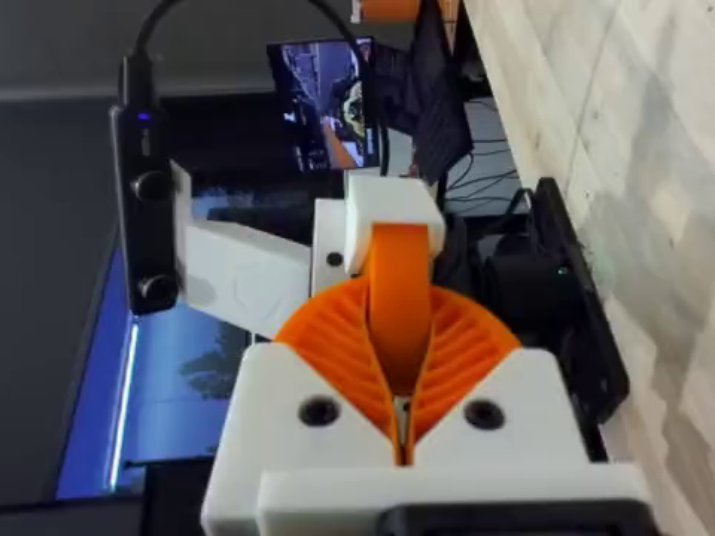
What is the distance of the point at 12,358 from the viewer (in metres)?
2.275

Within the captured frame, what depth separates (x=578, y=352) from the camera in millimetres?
403

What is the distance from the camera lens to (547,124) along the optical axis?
0.473 meters

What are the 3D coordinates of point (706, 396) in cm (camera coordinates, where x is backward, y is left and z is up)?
(-26.7, -17.7, -6.5)

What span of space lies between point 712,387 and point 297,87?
1.805 m

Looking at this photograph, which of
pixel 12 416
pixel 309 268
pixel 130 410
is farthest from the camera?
pixel 130 410

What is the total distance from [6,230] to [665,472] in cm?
299.1

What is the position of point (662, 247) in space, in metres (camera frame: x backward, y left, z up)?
(-0.300, -0.173, 0.011)

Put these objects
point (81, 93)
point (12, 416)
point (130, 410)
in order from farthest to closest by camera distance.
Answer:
point (81, 93) > point (130, 410) > point (12, 416)

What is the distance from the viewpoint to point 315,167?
2.136m

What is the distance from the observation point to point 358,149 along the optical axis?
2.067m

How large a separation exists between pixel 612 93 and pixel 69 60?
11.646 feet

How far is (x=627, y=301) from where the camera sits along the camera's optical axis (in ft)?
1.127

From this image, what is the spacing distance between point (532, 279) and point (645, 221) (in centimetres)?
9.7

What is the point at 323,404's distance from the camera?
0.382 ft

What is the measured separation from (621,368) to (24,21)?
359.9cm

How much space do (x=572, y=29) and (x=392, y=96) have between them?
1.523 meters

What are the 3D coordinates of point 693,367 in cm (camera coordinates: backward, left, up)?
(-27.7, -17.6, -5.2)

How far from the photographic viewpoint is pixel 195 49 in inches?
130.02

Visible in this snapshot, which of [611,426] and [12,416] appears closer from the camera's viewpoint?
[611,426]

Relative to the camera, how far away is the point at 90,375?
2321 mm

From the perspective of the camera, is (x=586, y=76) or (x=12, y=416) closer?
(x=586, y=76)

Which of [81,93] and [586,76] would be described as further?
[81,93]
